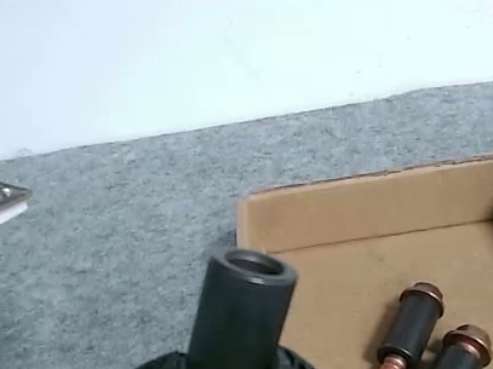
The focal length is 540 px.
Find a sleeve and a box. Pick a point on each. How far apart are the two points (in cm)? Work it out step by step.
Sleeve: pixel (238, 333), depth ≈ 11.4 cm
Box: pixel (382, 207), depth ≈ 30.1 cm
Difference across the image ≈ 8.8 cm
Depth difference = 30.1 − 11.4 = 18.7 cm
Distance = √(difference across the image² + depth difference²) = √(8.8² + 18.7²) = 20.7 cm
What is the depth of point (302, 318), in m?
0.275
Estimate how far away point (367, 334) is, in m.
0.262
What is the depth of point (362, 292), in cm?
28.3
